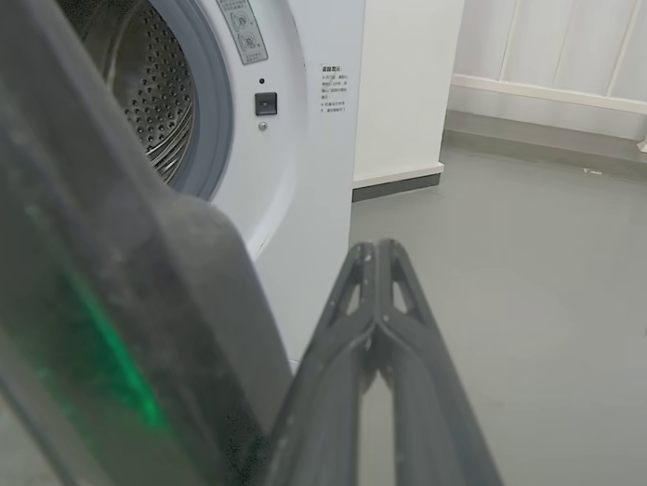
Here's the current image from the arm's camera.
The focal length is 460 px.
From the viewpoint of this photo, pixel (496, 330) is 0.888 m away.
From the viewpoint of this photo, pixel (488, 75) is 1.777 m away.
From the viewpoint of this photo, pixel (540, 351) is 0.844 m away.
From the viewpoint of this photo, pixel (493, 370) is 0.806 m away.
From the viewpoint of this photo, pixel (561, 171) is 1.588 m away.
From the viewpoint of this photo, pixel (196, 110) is 0.450 m away.
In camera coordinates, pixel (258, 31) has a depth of 0.424 m.
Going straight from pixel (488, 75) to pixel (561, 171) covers 0.509 m.
